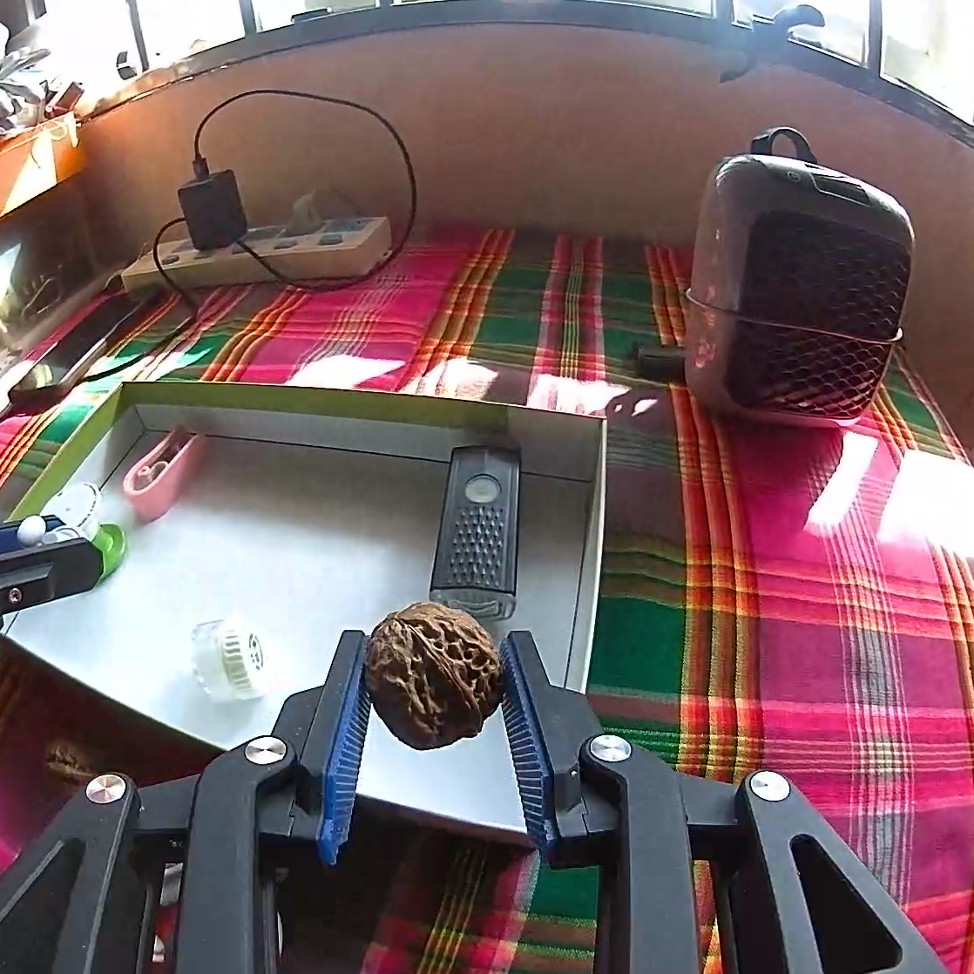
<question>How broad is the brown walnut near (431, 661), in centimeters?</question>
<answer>~2.7 cm.</answer>
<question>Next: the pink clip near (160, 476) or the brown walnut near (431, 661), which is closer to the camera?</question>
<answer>The brown walnut.</answer>
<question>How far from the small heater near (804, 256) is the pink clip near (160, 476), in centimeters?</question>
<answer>~29.6 cm.</answer>
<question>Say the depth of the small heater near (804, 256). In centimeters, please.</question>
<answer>~16.4 cm.</answer>
